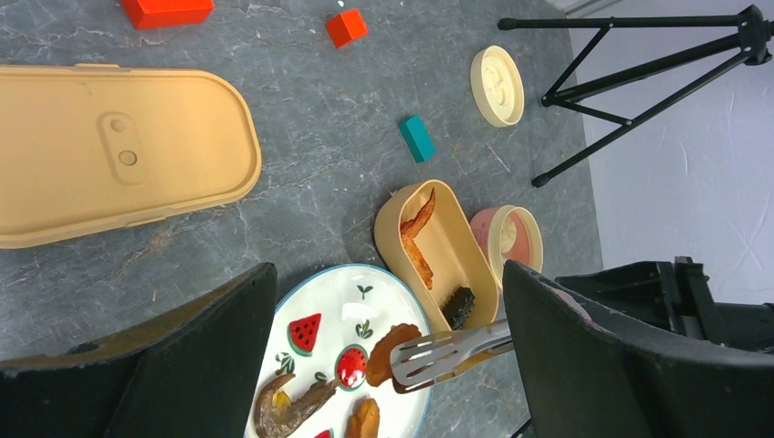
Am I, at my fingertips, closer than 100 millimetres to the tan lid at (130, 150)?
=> Nope
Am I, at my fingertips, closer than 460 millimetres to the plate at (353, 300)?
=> Yep
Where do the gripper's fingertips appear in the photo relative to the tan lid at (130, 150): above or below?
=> Below
